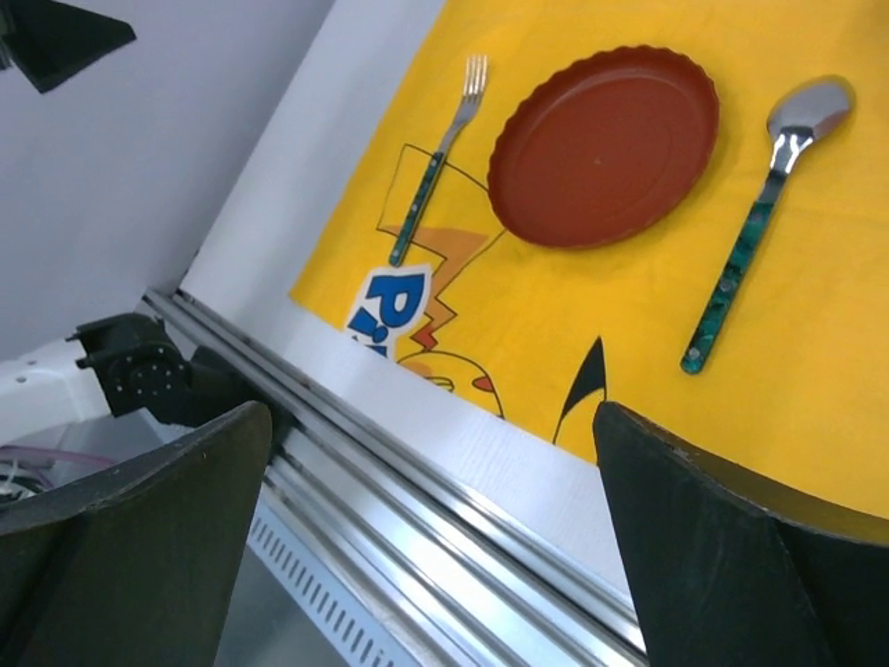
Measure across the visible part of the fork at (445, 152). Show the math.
Real size ≈ 22.1 cm
Edges: (401, 265), (484, 55)
Apparent size = sqrt((484 - 401)^2 + (265 - 55)^2) = 226 px
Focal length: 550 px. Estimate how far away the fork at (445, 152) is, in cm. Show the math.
Distance = focal length * real size / apparent size = 550 * 22.1 / 226 = 53.8 cm
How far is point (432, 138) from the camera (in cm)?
53.1
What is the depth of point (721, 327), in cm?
32.8
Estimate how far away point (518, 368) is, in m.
0.398
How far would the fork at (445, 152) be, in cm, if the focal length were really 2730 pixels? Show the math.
Distance = focal length * real size / apparent size = 2730 * 22.1 / 226 = 267.0 cm
